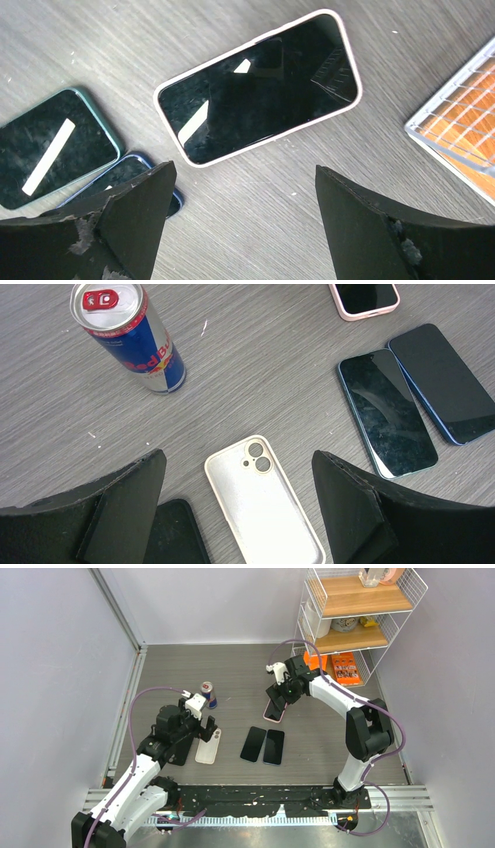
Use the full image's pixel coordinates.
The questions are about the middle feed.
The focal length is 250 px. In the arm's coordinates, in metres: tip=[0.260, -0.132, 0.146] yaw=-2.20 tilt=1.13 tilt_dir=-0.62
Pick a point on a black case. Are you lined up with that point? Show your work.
Black case: at (175, 535)
Spot straight below the gripper: (246, 472)
Gap right in the picture ≈ -0.074 m
Gap up in the picture ≈ -0.065 m
Picture right, in the arm's axes = (cos(yaw), sin(yaw)) = (cos(-2.20), sin(-2.20)) = (-0.589, -0.808)
Picture up, in the arm's axes = (-sin(yaw), cos(yaw)) = (0.808, -0.589)
Move = gap right · picture right + gap up · picture up = -0.074 · (-0.589, -0.808) + (-0.065) · (0.808, -0.589) = (-0.009, 0.098) m
New position = tip + move = (0.260, -0.132) + (-0.009, 0.098) = (0.251, -0.034) m
Distance to move = √((-0.009)² + 0.098²) = 0.098 m
Lined up (within 0.02 m)? 0.098 ≥ 0.02, so no
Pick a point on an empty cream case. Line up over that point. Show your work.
Empty cream case: at (262, 505)
Spot straight below the gripper: (246, 472)
Gap right in the picture ≈ 0.018 m
Gap up in the picture ≈ -0.035 m
Picture right, in the arm's axes = (cos(yaw), sin(yaw)) = (cos(-2.20), sin(-2.20)) = (-0.589, -0.808)
Picture up, in the arm's axes = (-sin(yaw), cos(yaw)) = (0.808, -0.589)
Move = gap right · picture right + gap up · picture up = 0.018 · (-0.589, -0.808) + (-0.035) · (0.808, -0.589) = (-0.039, 0.006) m
New position = tip + move = (0.260, -0.132) + (-0.039, 0.006) = (0.221, -0.126) m
Distance to move = √((-0.039)² + 0.006²) = 0.039 m
Lined up already (within 0.02 m)? 0.039 ≥ 0.02, so no
